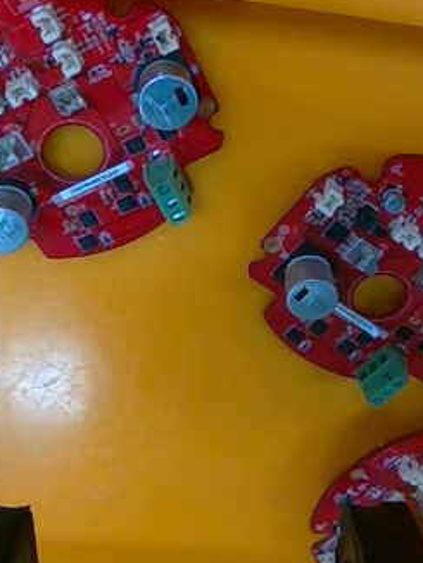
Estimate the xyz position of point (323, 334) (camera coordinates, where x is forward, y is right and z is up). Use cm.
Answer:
(24.4, 3.9, -1.8)

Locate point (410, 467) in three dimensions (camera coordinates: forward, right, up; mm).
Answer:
(260, 73, -68)

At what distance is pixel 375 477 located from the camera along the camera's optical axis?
26.4cm

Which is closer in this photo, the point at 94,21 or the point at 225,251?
the point at 94,21

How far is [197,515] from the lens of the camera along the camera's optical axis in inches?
11.45

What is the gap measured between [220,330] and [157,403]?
0.04 m

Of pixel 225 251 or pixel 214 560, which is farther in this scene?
pixel 214 560

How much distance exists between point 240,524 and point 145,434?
0.204ft

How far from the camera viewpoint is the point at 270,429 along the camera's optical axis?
0.886 ft

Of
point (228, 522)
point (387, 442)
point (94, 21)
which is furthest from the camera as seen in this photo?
point (228, 522)

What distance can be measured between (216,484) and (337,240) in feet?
0.39

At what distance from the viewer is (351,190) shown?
20.8 cm

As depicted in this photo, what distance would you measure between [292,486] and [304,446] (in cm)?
2.1

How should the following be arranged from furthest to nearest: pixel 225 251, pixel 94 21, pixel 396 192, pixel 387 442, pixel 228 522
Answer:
pixel 228 522 → pixel 387 442 → pixel 225 251 → pixel 396 192 → pixel 94 21

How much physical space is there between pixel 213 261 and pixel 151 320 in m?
0.03

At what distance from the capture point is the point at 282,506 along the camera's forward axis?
0.29 meters

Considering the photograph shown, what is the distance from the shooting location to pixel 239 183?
0.714 feet

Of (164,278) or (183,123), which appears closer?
(183,123)

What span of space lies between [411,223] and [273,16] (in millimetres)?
77

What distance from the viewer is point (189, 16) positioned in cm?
19.0

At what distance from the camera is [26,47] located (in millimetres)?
184

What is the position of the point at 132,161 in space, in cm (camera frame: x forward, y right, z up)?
(20.9, -2.5, 3.7)

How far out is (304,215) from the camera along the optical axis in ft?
0.70
